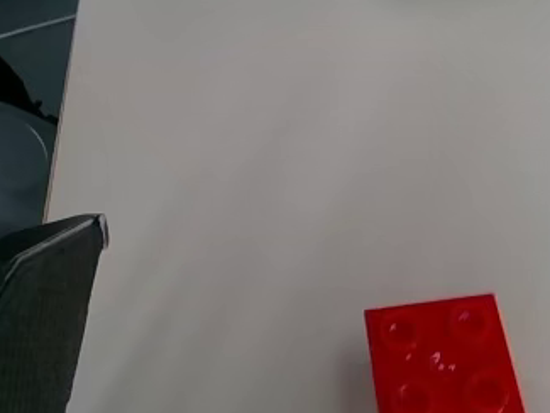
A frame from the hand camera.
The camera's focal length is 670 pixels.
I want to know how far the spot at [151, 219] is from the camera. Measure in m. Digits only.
0.220
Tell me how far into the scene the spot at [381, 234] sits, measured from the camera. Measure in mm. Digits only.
202
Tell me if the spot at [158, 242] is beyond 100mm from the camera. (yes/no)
yes
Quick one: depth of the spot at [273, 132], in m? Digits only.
0.231
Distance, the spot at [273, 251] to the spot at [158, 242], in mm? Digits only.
38
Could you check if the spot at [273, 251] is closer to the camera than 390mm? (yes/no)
yes
